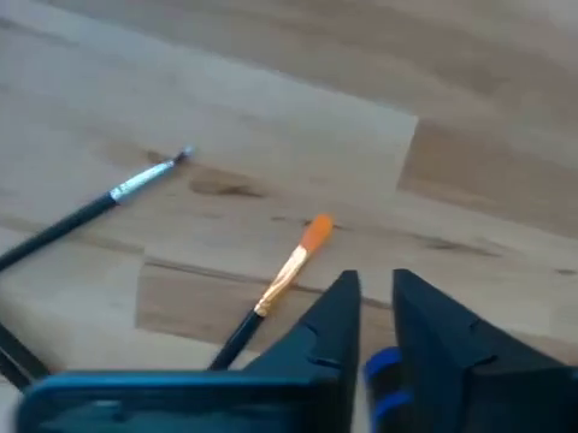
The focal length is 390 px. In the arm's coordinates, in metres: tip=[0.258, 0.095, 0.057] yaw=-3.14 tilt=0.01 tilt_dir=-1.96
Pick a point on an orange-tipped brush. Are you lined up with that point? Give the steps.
Orange-tipped brush: pixel (317, 233)
Going straight down, the gripper lands at: (368, 204)
Offset right in the picture ≈ -0.022 m
Offset up in the picture ≈ -0.014 m
Picture right, in the arm's axes = (cos(yaw), sin(yaw)) = (cos(-3.14), sin(-3.14)) = (-1.000, -0.002)
Picture up, in the arm's axes = (-sin(yaw), cos(yaw)) = (0.002, -1.000)
Move = offset right · picture right + offset up · picture up = -0.022 · (-1.000, -0.002) + (-0.014) · (0.002, -1.000) = (0.022, 0.014) m
Goal = tip + move = (0.258, 0.095) + (0.022, 0.014) = (0.280, 0.109) m
Length of the move = √(0.022² + 0.014²) = 0.026 m
Lined up (within 0.02 m)? 0.026 ≥ 0.02, so no
